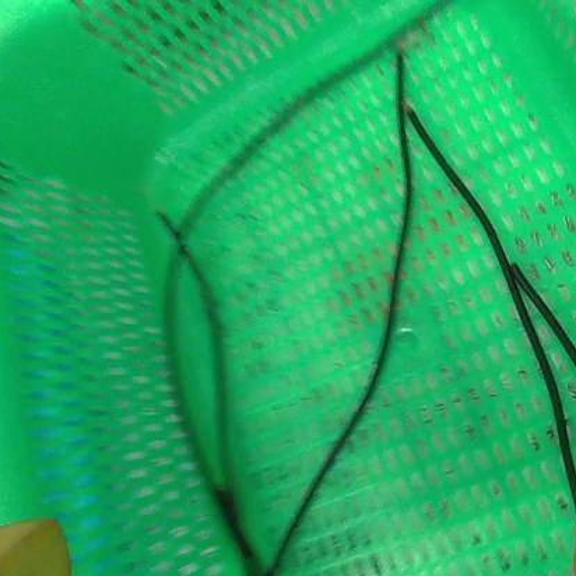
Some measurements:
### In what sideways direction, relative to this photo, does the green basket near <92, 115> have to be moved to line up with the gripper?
right

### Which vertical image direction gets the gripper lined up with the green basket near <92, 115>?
up

